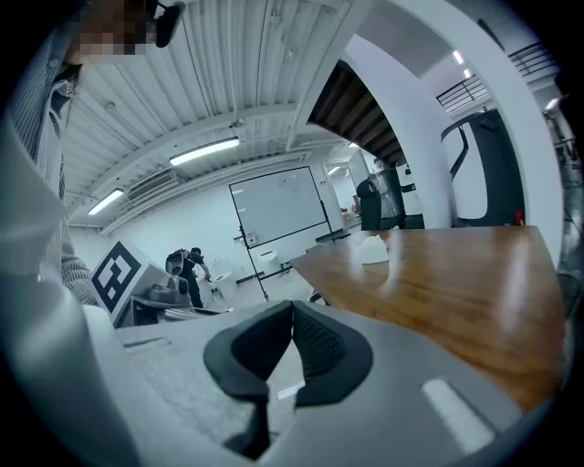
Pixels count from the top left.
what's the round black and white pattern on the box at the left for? the pattern's square, not round
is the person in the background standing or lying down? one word standing
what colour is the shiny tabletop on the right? it's brown.
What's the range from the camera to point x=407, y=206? 1.66m
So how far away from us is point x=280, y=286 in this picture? 2.32m
